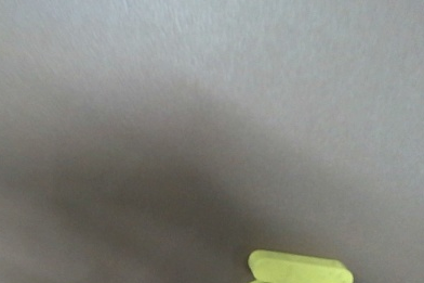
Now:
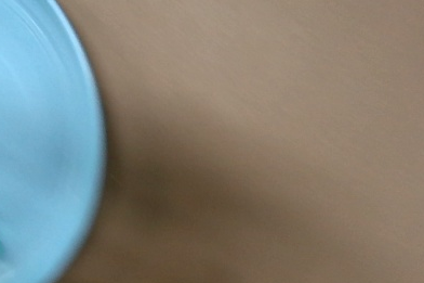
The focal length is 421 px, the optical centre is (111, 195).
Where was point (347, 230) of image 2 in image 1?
out of view
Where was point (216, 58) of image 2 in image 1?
out of view
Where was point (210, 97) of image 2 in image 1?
out of view
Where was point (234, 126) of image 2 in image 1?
out of view
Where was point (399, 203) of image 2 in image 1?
out of view
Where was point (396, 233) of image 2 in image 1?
out of view
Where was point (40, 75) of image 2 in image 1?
out of view
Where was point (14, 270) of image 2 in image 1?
out of view
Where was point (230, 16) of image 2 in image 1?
out of view
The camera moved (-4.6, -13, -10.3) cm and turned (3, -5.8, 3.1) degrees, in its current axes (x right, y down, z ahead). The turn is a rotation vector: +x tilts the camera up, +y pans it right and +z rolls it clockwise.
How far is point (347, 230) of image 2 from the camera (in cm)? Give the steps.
Match in image 1: out of view, so can't triangulate
Depth by eye ~ 20.3 cm
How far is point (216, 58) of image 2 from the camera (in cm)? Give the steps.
Match in image 1: out of view, so can't triangulate
Depth by eye ~ 19.2 cm
